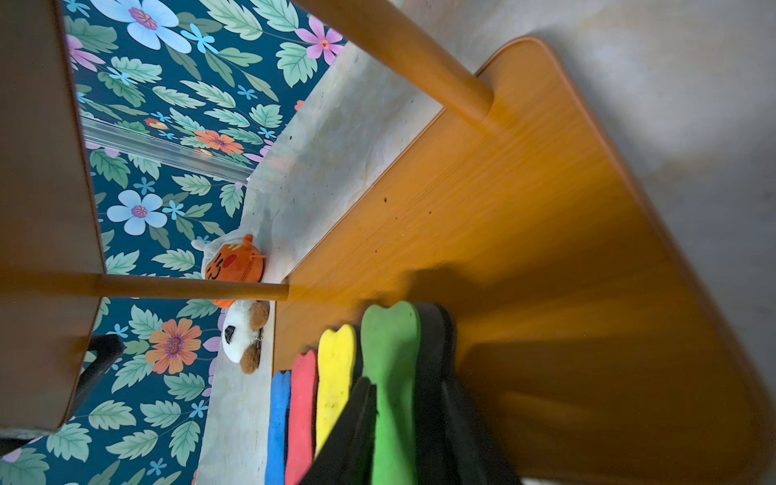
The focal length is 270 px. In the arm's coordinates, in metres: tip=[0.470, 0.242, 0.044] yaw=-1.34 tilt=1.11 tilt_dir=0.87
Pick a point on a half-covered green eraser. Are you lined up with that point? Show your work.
Half-covered green eraser: at (390, 335)
Spot straight below the gripper: (401, 390)
Error right in the image ≈ -0.003 m
Error up in the image ≈ 0.017 m
Image right, in the arm's axes = (cos(yaw), sin(yaw)) = (cos(-1.34), sin(-1.34)) = (0.229, -0.973)
Image up, in the arm's axes = (-sin(yaw), cos(yaw)) = (0.973, 0.229)
Move = error right × image right + error up × image up = -0.003 × (0.229, -0.973) + 0.017 × (0.973, 0.229) = (0.016, 0.007) m
Goal = tip + move = (0.470, 0.242) + (0.016, 0.007) = (0.486, 0.249) m
Distance to move = √(0.016² + 0.007²) = 0.017 m
Lined up (within 0.02 m)? 0.017 < 0.02, so yes
